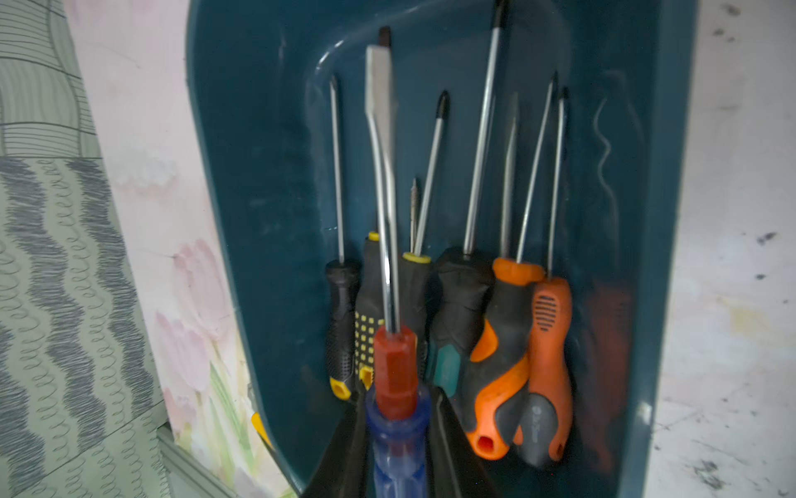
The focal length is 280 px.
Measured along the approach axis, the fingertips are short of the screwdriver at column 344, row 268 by 8.1 cm.
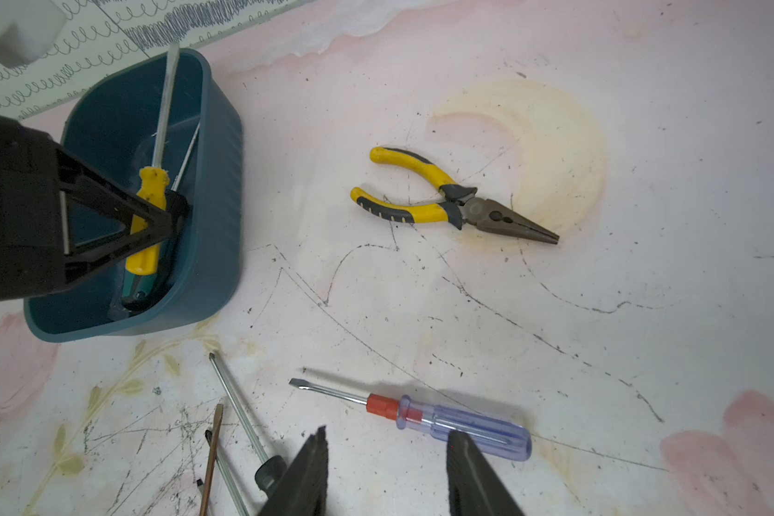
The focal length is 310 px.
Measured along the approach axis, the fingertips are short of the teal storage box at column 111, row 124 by 29.5 cm.
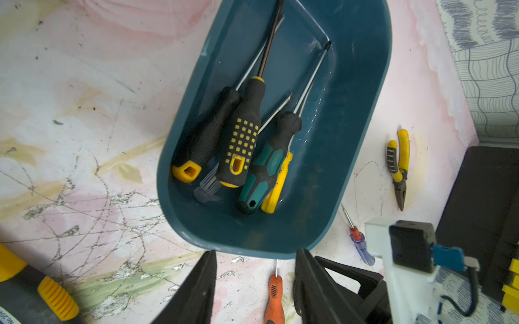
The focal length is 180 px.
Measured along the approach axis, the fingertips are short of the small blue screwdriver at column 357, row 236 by 15.1 cm.
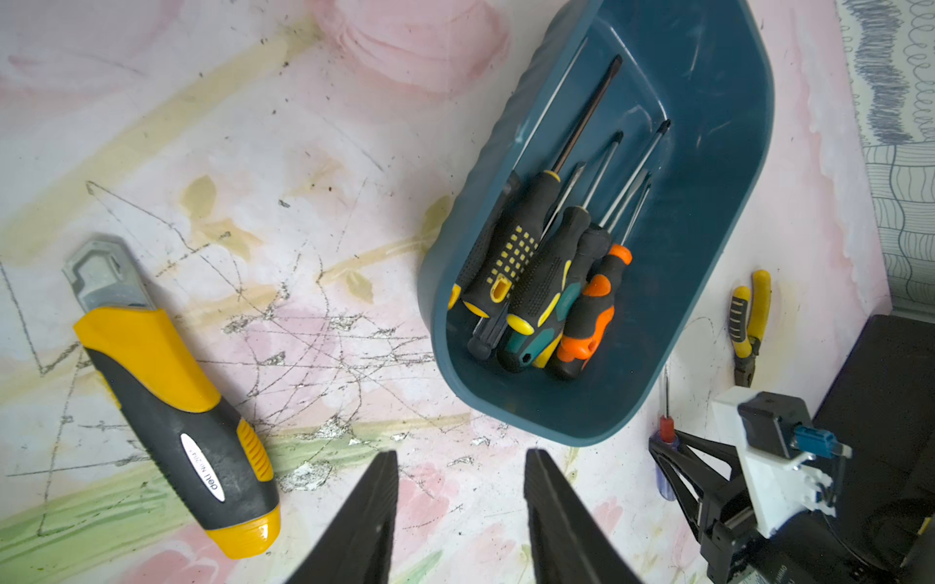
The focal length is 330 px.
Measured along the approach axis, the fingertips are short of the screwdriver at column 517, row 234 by 12.2 cm.
